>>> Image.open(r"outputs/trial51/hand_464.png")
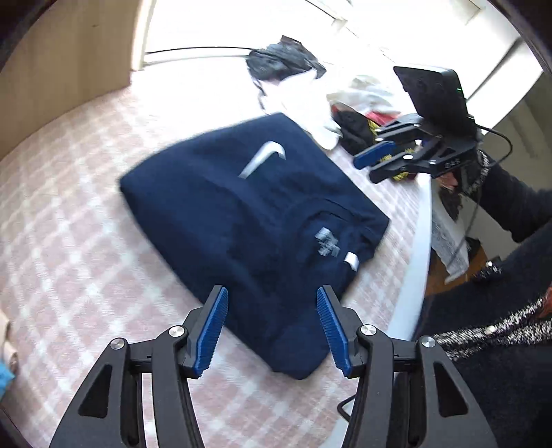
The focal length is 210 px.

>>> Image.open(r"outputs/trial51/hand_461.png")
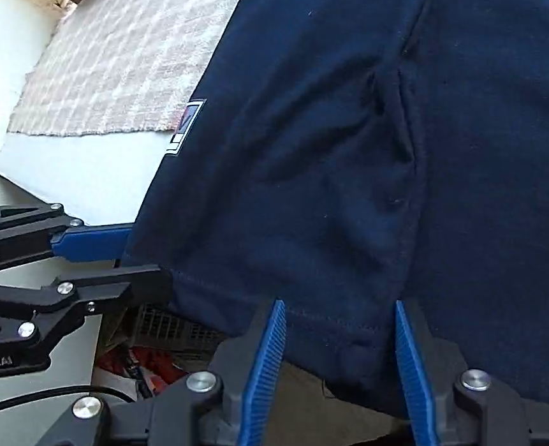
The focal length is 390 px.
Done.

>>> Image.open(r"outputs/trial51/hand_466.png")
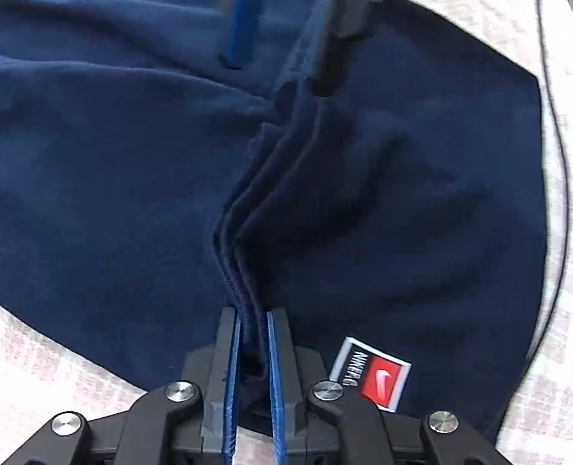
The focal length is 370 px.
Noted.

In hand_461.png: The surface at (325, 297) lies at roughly 12.7 cm from the camera.
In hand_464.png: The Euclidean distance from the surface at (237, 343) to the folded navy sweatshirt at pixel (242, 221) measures 11.8 cm.
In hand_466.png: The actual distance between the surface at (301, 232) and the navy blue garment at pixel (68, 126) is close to 12.2 cm.
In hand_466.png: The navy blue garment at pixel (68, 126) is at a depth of 14.8 cm.
